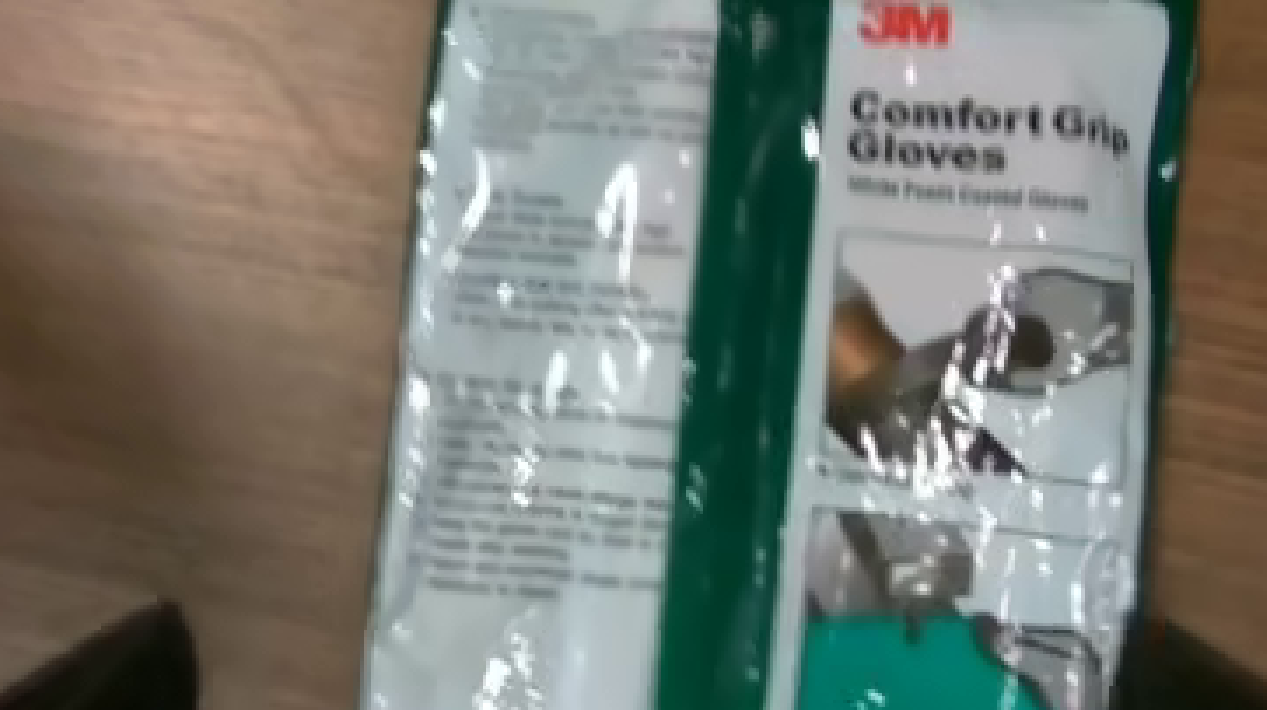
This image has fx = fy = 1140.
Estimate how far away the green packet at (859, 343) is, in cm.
21.0
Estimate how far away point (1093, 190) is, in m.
0.21
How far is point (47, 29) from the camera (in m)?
0.24
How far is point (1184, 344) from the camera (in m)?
0.20
